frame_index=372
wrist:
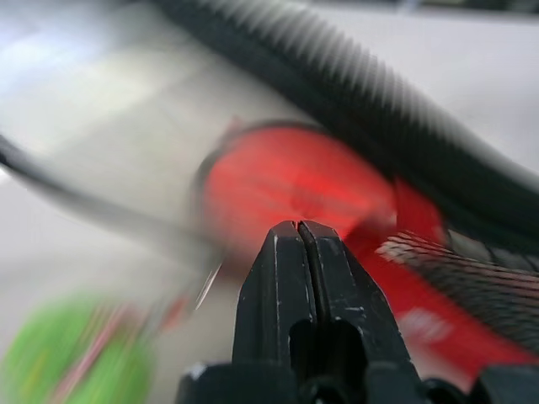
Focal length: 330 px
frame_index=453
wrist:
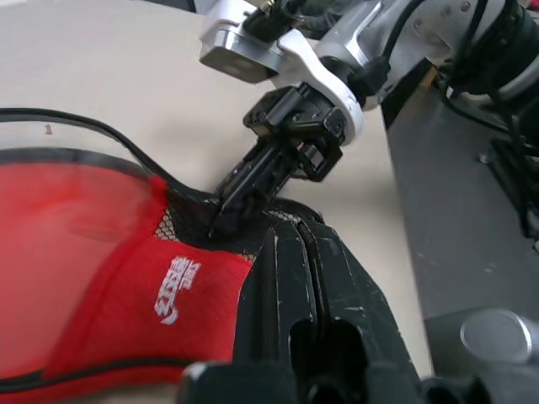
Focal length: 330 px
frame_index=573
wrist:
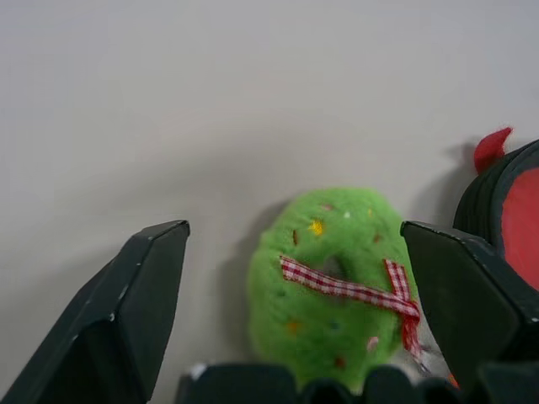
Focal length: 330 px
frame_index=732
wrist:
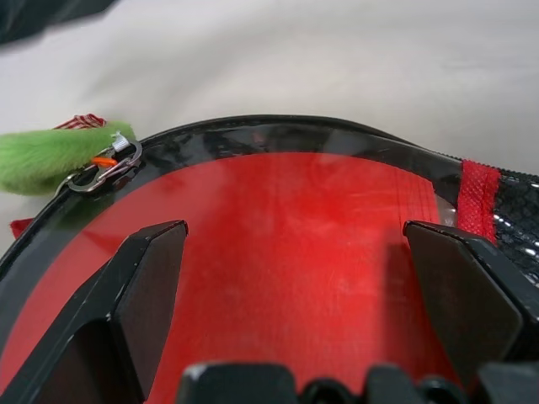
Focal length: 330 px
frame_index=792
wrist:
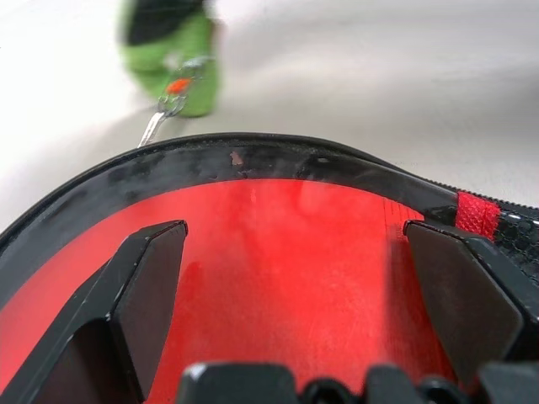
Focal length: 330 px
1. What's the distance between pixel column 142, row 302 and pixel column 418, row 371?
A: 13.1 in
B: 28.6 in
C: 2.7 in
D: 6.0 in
C
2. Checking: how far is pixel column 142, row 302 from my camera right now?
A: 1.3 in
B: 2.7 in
B
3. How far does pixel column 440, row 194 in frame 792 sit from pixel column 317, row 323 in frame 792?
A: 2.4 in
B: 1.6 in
A
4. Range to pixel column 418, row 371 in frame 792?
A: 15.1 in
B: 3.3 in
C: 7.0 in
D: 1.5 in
B
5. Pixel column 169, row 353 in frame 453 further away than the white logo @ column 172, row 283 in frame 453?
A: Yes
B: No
B
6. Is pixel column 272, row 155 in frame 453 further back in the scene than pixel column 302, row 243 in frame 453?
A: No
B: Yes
B
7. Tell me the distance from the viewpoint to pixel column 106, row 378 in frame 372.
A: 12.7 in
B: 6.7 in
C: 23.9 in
B
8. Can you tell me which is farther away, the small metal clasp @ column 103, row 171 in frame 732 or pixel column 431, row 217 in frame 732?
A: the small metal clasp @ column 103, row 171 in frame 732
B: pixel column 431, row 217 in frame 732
A
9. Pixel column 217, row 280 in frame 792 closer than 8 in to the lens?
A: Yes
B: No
A
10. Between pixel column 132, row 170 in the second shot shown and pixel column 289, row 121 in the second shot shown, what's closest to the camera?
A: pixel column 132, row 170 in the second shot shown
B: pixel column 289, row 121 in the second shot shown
B
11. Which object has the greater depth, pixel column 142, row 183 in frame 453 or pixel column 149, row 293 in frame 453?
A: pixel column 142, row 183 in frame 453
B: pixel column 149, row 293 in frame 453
A
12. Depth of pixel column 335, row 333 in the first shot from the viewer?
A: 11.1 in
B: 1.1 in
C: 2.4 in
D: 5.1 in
C
